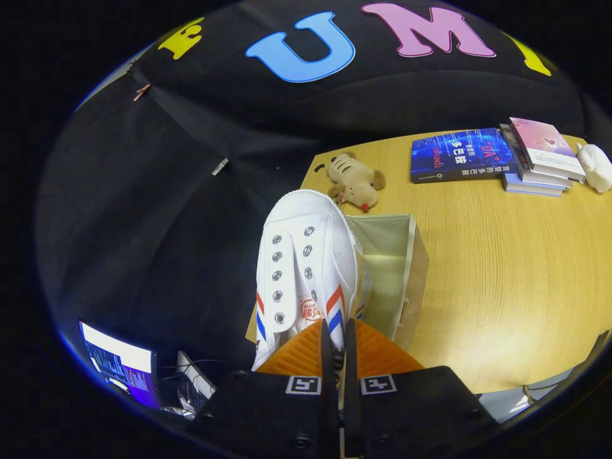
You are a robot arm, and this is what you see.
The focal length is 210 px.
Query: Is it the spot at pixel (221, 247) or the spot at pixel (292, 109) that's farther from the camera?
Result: spot at pixel (221, 247)
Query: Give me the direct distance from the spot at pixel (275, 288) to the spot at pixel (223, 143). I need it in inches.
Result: 39.4
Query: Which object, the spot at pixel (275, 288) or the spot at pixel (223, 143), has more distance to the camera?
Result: spot at pixel (223, 143)
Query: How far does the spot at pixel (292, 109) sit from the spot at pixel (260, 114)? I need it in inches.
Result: 5.9
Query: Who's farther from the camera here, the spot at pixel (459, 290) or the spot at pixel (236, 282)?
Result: spot at pixel (236, 282)
